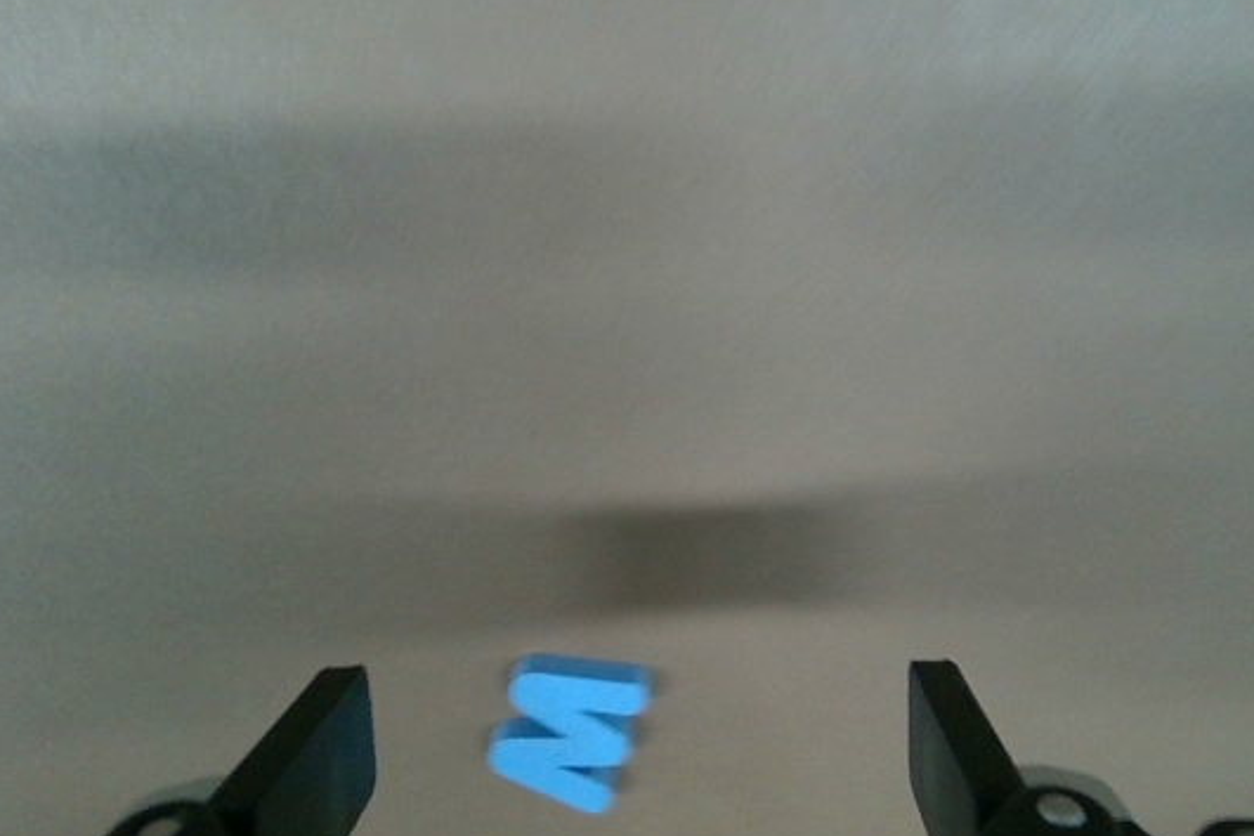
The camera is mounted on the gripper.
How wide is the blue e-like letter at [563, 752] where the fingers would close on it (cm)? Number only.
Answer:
3.0
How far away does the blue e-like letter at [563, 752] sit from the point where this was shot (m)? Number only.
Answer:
0.221
